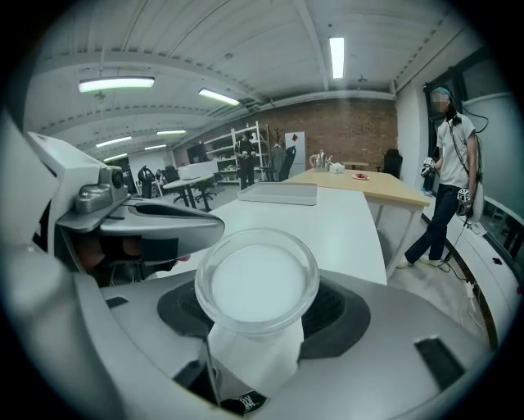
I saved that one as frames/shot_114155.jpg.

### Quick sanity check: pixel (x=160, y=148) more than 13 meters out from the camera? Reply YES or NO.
NO

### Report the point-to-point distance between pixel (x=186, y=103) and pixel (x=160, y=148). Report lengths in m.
4.15 meters

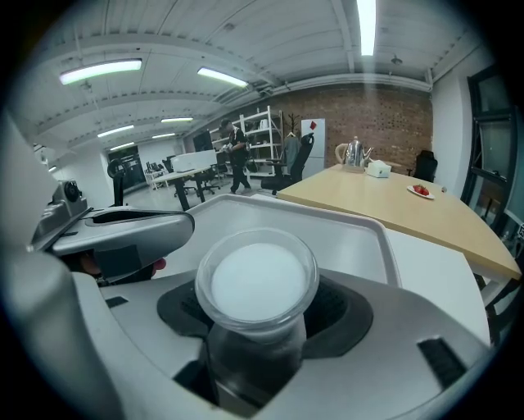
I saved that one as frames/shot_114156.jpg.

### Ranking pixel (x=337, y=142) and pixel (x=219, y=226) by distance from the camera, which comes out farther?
Pixel (x=337, y=142)

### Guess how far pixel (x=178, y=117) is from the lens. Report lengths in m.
3.94 meters

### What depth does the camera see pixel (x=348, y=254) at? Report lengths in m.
0.15 meters

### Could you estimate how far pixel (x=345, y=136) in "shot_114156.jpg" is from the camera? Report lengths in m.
2.38 meters

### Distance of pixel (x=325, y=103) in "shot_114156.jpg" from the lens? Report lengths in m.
2.30 meters

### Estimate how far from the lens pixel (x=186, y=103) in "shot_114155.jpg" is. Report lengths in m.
2.64 meters

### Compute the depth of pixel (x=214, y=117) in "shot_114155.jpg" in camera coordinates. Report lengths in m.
3.70 meters

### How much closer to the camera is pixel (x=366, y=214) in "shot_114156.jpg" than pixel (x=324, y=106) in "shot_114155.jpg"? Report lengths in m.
2.41 meters

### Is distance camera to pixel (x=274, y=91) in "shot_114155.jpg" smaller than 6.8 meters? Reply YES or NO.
YES

